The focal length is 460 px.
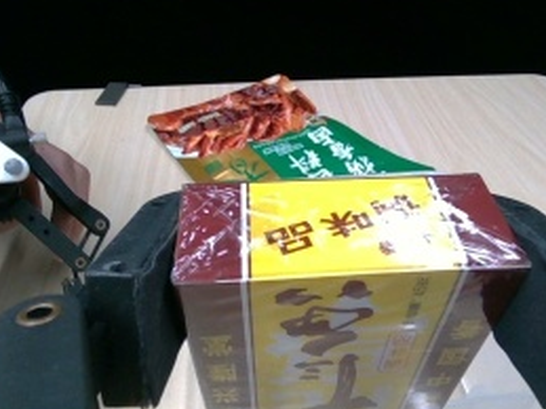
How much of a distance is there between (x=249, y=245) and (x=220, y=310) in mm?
12

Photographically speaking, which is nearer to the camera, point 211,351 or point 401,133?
point 211,351

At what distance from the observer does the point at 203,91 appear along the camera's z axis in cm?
50.3

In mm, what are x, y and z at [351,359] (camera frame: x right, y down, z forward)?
(16, 31, 91)

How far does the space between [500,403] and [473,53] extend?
0.789 meters

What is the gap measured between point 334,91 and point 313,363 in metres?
0.451

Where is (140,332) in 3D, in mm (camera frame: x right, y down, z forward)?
(-19, 19, 69)

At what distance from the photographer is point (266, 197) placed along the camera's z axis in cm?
8.4

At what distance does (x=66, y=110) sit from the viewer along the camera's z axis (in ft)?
1.552

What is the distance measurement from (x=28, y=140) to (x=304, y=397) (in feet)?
0.583

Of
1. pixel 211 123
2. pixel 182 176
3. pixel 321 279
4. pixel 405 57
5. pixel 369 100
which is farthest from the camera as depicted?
pixel 405 57

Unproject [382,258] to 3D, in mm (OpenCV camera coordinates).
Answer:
(18, 9, 75)

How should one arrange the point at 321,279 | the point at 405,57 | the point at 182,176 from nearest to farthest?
the point at 321,279, the point at 182,176, the point at 405,57

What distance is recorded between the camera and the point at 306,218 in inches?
3.15

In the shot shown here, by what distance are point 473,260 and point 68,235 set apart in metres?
0.233

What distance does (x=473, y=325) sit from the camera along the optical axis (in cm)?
8.6

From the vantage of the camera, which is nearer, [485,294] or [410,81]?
[485,294]

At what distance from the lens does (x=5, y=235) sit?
34.2cm

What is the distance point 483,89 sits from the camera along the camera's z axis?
522 millimetres

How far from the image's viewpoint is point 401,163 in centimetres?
40.2

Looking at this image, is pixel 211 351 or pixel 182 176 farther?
pixel 182 176

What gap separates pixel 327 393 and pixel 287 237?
4.3cm

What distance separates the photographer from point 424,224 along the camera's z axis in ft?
0.261
